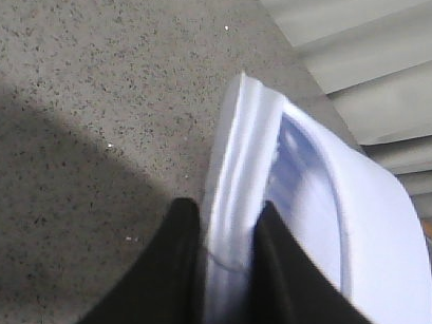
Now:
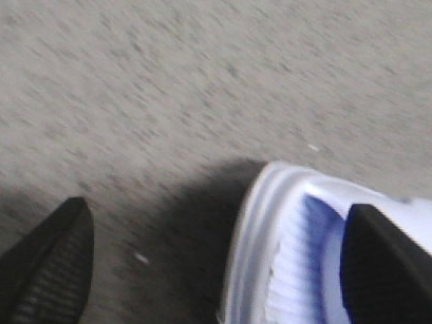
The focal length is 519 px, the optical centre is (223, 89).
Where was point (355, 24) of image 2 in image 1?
[174, 80]
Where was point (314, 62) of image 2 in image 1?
[132, 95]
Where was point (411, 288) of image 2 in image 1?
on the gripper
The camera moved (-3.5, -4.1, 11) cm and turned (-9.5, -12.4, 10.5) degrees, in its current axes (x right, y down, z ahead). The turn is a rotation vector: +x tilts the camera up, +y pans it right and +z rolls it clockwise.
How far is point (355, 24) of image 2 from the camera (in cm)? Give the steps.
In image 1: (174, 80)
Lens distortion: small
Corrected for the turn = (174, 80) rotated by (9.5, 12.4, -10.5) degrees = (278, -8)
Shift in x = 278 - 355 = -77 px
Pixels from centre = 278 - 223 = 55 px
Depth = (focal length · move right - pixels from centre · move ahead) / shift = (519 · (-3.5) - 55 · 11) / (-77) = (-1816.5 - 605) / (-77) = -2421.5 / (-77) = 31.4 cm
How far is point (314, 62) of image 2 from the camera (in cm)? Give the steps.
In image 1: (132, 95)
Lens distortion: small
Corrected for the turn = (132, 95) rotated by (9.5, 12.4, -10.5) degrees = (239, 15)
Shift in x = 239 - 314 = -75 px
Pixels from centre = 239 - 223 = 16 px
Depth = (focal length · move right - pixels from centre · move ahead) / shift = (519 · (-3.5) - 16 · 11) / (-75) = (-1816.5 - 176) / (-75) = -1992.5 / (-75) = 26.6 cm
